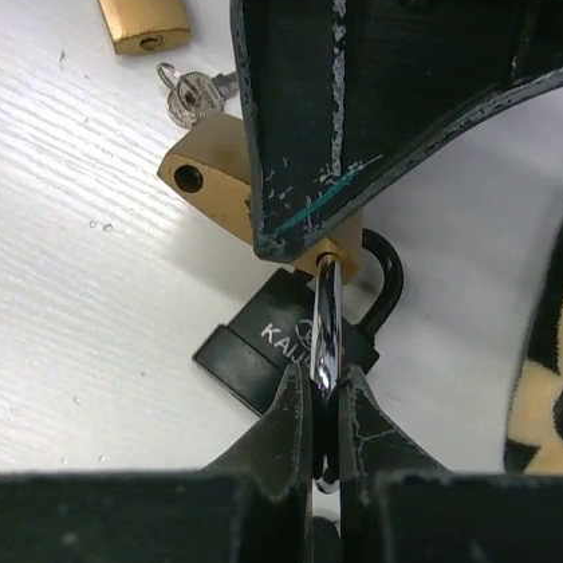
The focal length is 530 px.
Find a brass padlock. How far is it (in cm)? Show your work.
Position in the image: (146, 22)
Edges: (106, 23), (188, 23)
Apparent size = 188 - 106 = 82 px
True size: about 3.0 cm
Depth = focal length * true size / apparent size = 530 * 3.0 / 82 = 19.4 cm
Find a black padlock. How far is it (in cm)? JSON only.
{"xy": [248, 353], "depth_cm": 18.6}
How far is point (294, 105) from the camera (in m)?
0.127
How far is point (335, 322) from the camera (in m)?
0.139
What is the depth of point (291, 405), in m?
0.108
